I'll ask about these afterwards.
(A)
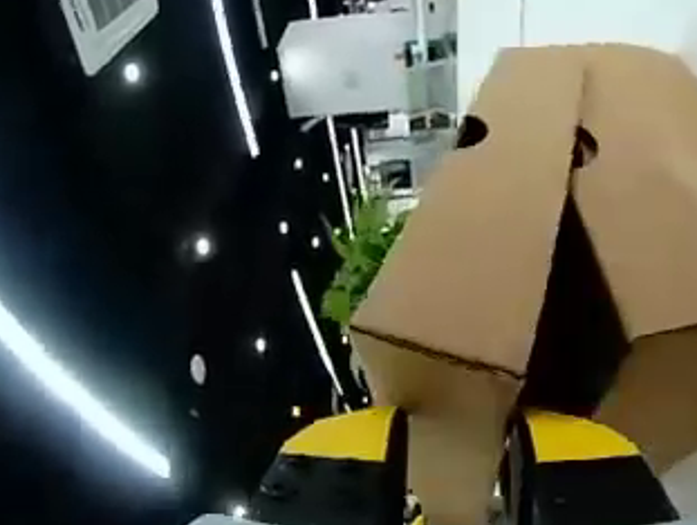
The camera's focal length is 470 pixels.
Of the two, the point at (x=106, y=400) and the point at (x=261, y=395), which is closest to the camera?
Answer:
The point at (x=106, y=400).
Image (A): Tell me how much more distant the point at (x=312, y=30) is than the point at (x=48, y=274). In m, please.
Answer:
Approx. 3.45 m.
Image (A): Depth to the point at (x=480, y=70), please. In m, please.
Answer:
Approx. 0.79 m.
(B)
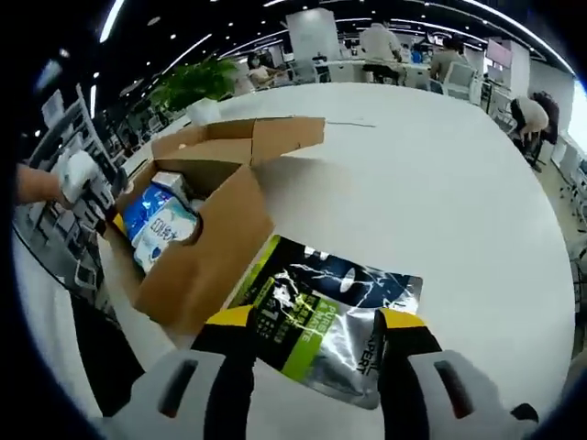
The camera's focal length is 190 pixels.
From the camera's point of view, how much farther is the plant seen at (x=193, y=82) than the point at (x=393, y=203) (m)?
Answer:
Approx. 0.26 m.
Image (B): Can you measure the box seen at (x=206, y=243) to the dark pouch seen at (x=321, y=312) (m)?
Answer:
Approx. 0.11 m.
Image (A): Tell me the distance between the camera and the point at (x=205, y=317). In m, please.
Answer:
Approx. 3.78 m.
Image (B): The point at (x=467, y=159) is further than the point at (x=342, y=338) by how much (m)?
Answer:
Approx. 0.12 m.
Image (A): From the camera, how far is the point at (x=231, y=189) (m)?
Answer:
Approx. 4.26 m.
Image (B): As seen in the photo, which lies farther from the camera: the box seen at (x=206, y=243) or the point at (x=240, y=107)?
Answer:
The point at (x=240, y=107).
